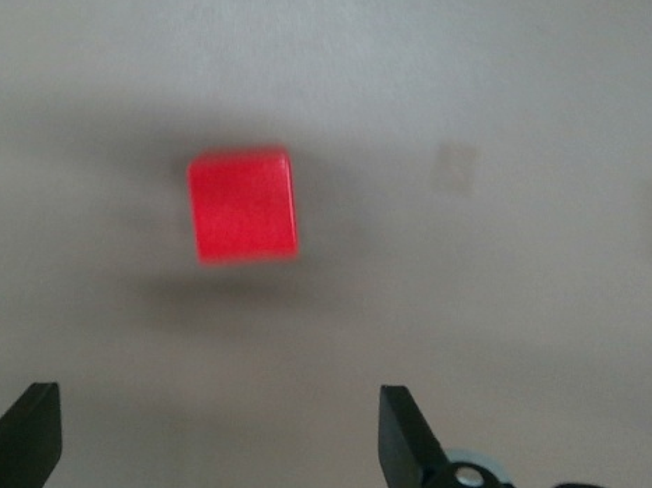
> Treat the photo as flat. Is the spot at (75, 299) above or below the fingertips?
In the photo, the spot at (75, 299) is above the fingertips.
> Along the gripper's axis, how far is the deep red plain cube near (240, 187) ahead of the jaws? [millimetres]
Something like 103 mm.
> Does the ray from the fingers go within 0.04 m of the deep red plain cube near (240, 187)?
no
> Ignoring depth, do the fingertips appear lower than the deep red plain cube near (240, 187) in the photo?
Yes.
